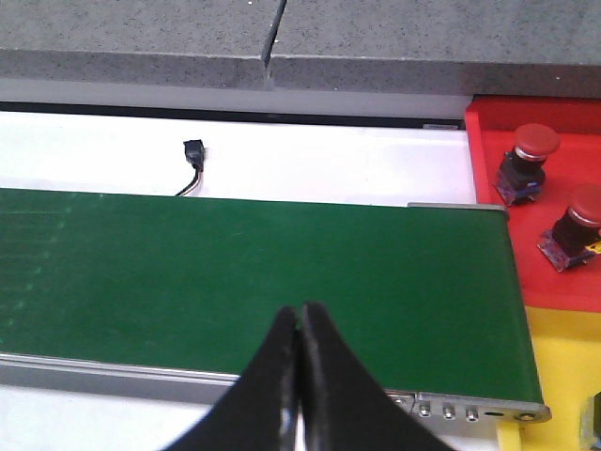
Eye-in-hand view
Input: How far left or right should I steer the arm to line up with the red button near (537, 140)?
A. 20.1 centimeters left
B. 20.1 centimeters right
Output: B. 20.1 centimeters right
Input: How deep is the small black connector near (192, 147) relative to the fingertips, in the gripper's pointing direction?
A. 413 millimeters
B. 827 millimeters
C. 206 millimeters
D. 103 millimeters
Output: A. 413 millimeters
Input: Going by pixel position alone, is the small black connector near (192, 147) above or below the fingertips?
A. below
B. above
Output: B. above
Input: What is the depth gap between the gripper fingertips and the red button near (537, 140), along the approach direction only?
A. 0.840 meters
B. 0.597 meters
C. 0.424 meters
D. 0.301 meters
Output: D. 0.301 meters
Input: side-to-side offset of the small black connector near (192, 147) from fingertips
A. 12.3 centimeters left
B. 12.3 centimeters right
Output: A. 12.3 centimeters left
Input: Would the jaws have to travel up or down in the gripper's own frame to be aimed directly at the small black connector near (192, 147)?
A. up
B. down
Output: B. down
